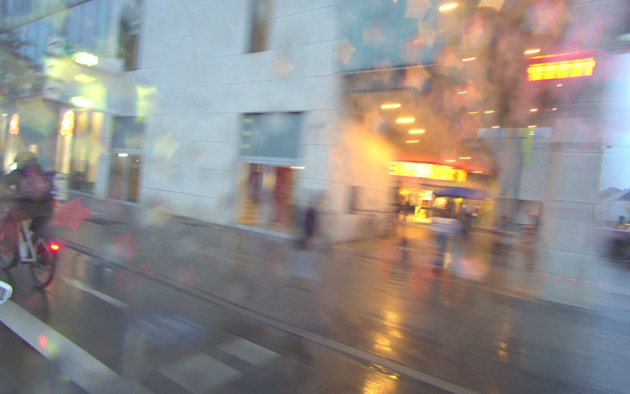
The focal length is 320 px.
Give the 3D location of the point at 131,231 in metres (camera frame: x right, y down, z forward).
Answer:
(-4.86, 0.65, 8.51)

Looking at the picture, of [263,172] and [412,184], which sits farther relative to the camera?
[412,184]

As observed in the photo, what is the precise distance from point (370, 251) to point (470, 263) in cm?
255

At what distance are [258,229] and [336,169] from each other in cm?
301

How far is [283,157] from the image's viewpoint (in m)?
9.54

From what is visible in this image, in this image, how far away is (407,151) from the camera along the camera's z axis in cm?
1761

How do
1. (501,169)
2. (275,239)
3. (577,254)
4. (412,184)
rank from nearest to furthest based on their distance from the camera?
(577,254)
(275,239)
(412,184)
(501,169)

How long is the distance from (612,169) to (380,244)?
6.38 m

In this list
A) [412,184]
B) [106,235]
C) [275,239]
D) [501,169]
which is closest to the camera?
[106,235]

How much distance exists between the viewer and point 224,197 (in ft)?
34.8

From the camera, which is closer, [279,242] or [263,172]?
[279,242]

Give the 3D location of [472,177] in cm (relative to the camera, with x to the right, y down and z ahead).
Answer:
(1178, -206, 2439)

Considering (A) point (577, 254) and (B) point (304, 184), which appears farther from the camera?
(B) point (304, 184)

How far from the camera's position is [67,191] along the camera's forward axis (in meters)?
4.07

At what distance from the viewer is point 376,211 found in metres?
12.5

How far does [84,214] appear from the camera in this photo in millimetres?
4244

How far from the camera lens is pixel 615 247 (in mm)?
17067

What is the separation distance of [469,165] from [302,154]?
15.3 m

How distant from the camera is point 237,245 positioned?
8028mm

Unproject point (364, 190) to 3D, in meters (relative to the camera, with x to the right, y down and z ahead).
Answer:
(1.67, -0.50, 11.24)

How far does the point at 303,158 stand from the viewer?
912cm

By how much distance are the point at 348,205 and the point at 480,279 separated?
4217mm

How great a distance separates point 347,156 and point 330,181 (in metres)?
1.27
